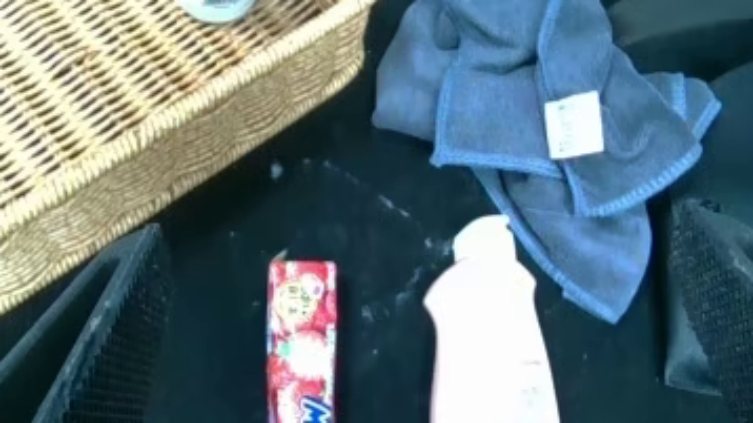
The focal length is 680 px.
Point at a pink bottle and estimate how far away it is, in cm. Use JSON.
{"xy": [493, 392], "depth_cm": 28.3}
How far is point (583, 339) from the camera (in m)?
0.33
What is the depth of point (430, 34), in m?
0.34
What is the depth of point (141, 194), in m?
0.29
